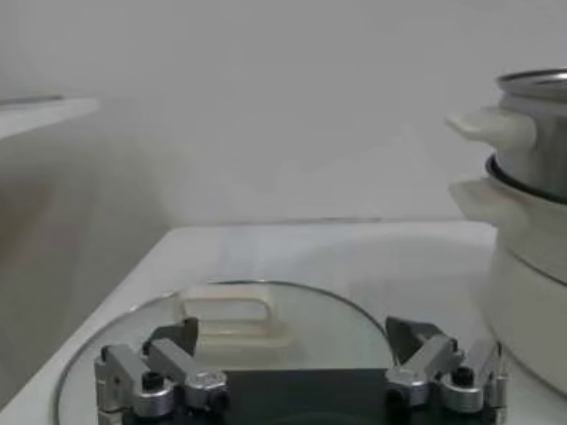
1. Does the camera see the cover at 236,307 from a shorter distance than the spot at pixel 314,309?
Yes
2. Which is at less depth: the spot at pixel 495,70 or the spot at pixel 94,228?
spot at pixel 495,70
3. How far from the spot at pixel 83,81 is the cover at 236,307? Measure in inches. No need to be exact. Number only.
19
